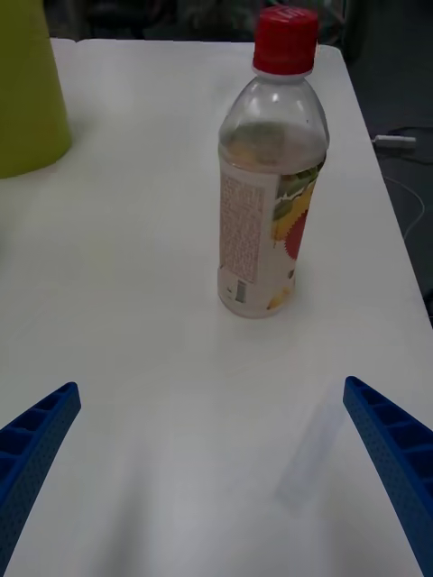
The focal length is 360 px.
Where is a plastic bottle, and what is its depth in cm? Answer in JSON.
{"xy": [271, 194], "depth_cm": 21.3}
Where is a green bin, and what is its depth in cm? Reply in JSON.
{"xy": [27, 86], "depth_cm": 39.8}
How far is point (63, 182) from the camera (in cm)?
44.4
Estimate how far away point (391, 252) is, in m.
0.36
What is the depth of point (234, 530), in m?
0.21
